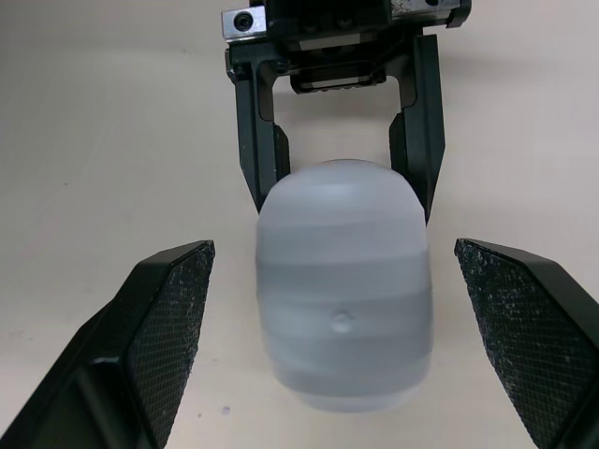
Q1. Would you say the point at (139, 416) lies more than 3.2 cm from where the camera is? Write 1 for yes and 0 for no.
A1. 1

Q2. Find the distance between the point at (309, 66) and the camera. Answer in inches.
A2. Roughly 5.6 in.

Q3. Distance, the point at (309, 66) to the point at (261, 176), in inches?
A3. Roughly 1.9 in.

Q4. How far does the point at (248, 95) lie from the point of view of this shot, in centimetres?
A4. Roughly 13.6 cm.

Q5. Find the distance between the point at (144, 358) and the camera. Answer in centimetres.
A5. Roughly 6.1 cm.

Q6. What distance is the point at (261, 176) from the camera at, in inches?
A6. Roughly 5.3 in.

